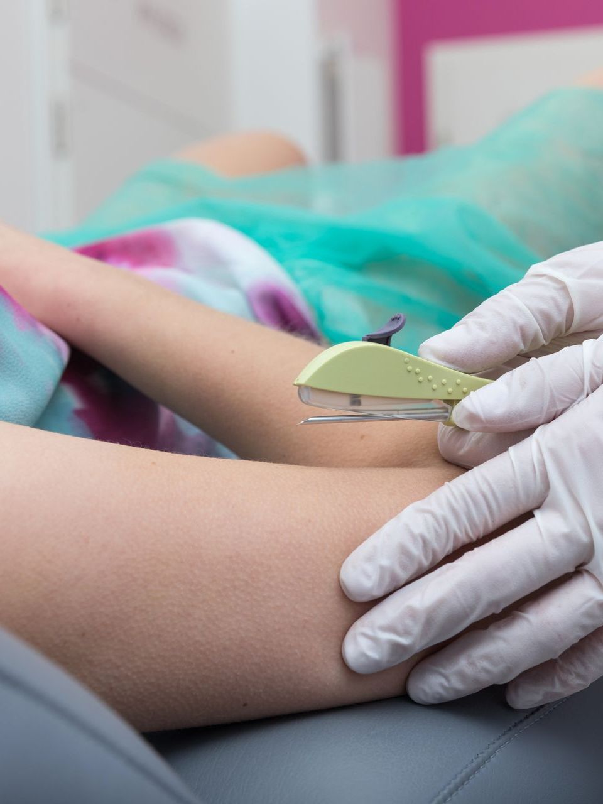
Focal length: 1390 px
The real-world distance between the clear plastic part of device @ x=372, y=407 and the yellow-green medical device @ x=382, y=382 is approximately 1.0 cm.
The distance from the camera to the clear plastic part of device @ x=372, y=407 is 44.2 cm.
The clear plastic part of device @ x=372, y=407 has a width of 0.8 cm.
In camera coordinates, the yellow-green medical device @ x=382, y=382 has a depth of 43.7 cm.
